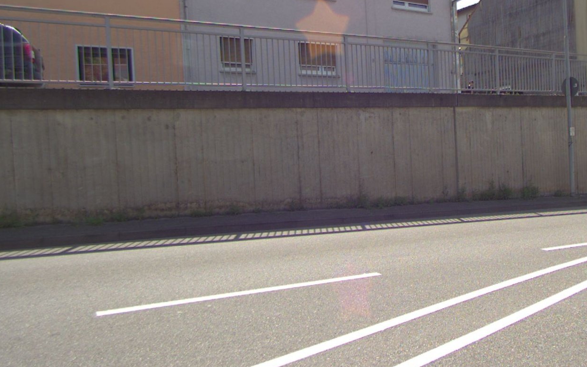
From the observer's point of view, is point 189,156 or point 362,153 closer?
point 189,156

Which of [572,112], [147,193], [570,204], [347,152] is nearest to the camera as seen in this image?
[147,193]

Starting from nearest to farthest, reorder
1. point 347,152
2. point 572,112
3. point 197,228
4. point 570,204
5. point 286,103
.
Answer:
point 197,228 < point 286,103 < point 347,152 < point 570,204 < point 572,112

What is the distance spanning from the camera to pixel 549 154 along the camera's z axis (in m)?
13.3

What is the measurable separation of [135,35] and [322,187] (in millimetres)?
9018

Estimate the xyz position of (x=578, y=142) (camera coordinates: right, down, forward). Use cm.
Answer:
(909, -123, 1378)

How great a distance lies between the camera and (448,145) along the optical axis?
38.5 ft

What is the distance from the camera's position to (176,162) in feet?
30.1

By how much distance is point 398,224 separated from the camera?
8.72 m

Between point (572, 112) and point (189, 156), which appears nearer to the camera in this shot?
point (189, 156)

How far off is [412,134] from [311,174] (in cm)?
292

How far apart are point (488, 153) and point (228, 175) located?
7.25 m

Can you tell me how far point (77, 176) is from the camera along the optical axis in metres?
8.59

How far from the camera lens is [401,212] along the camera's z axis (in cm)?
993

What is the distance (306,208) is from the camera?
9.83 meters

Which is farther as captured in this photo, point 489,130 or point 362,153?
point 489,130

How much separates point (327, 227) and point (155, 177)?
3322 millimetres

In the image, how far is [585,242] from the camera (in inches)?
265

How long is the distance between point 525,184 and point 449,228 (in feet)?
20.5

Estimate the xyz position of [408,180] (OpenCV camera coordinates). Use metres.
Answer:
(2.86, -0.05, 11.25)

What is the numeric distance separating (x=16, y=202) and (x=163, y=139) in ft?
8.03

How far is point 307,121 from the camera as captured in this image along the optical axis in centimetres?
1014

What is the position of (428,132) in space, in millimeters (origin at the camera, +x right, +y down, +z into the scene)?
(3423, -1242, 11426)
